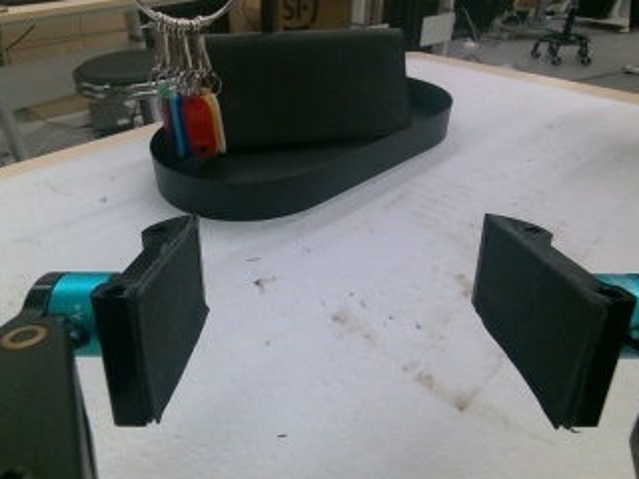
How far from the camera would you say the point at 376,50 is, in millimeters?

Close to 385 millimeters.

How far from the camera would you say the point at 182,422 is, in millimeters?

Close to 174 millimeters.

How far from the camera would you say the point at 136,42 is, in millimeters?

Close to 1701 millimeters.

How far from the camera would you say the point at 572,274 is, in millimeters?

Close to 78 millimeters.

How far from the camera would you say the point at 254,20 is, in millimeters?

Close to 2608 millimeters.

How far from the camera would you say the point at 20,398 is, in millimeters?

Close to 52 millimeters.

